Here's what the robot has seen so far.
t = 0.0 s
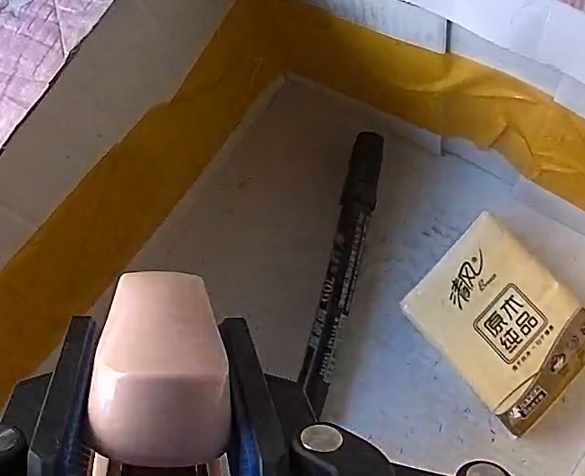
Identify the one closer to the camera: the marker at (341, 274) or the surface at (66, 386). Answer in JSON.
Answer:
{"answer": "surface at (66, 386)"}
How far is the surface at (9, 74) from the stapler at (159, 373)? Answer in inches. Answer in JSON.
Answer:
{"answer_in": 13}
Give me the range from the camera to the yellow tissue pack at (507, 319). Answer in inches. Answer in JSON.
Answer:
{"answer_in": 8}
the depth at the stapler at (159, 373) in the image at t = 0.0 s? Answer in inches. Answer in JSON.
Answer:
{"answer_in": 3}
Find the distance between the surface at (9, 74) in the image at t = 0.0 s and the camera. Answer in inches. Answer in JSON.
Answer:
{"answer_in": 13}
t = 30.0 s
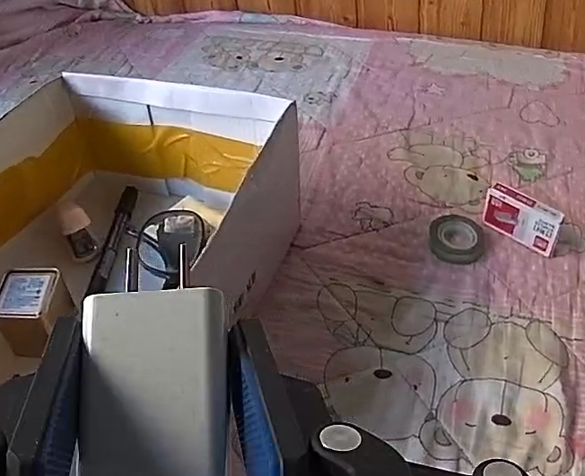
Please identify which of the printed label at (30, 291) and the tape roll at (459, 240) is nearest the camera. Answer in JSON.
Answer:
{"answer": "printed label"}
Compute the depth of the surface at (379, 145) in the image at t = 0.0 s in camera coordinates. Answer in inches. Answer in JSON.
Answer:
{"answer_in": 10}
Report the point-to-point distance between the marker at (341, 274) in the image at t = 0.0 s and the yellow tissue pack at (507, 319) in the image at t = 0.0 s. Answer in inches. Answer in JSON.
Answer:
{"answer_in": 3}
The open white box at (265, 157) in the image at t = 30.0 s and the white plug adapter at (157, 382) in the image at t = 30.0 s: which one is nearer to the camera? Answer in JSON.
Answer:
{"answer": "white plug adapter"}
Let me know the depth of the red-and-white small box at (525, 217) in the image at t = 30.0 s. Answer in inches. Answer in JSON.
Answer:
{"answer_in": 17}
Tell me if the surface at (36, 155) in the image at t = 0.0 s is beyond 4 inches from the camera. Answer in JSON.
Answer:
{"answer": true}
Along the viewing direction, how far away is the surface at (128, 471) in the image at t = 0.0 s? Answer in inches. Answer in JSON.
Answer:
{"answer_in": 3}
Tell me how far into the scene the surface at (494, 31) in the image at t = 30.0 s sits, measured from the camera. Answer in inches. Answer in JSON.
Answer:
{"answer_in": 28}
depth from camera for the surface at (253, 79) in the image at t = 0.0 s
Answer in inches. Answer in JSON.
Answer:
{"answer_in": 10}
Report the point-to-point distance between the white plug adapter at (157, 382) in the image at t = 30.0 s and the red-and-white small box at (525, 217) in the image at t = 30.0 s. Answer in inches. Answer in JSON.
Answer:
{"answer_in": 15}
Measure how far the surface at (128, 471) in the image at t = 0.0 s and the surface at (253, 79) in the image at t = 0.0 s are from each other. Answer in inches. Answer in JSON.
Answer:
{"answer_in": 8}
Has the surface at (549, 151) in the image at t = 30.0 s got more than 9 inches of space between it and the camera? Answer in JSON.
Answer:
{"answer": true}
